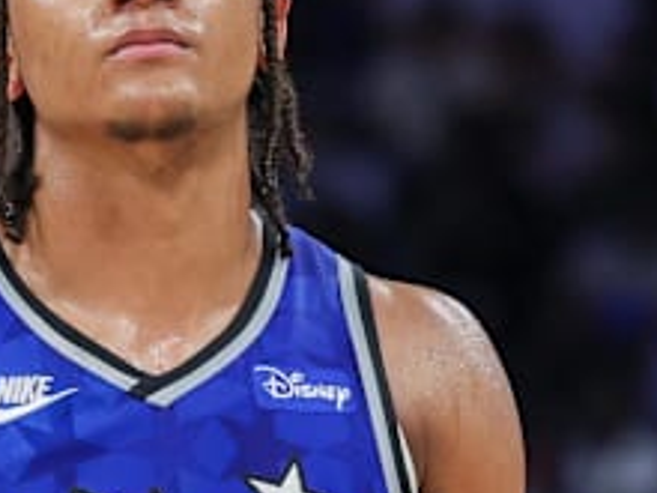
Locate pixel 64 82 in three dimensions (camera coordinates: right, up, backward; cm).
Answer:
(-28, 17, -776)

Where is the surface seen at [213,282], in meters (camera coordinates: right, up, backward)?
(-0.12, -0.04, -7.95)

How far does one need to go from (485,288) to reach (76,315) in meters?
20.6

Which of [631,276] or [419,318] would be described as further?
[631,276]

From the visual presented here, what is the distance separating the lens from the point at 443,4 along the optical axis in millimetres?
30072

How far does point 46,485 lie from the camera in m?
7.59

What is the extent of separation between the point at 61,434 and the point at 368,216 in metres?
21.1

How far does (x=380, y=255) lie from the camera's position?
2831 centimetres

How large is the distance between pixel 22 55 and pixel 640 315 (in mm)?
20217

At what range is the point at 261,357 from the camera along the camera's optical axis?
309 inches

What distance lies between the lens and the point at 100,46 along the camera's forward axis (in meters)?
7.70

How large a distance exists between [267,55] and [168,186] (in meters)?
0.45

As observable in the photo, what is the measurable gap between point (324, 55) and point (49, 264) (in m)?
22.5

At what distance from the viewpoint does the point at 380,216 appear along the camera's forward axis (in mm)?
28730

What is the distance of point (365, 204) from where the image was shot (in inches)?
1134

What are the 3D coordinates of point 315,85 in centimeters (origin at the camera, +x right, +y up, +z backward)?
(-6, 66, -3031)

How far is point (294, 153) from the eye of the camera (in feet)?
27.7

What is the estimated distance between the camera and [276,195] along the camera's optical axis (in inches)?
327

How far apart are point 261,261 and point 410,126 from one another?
2140 centimetres
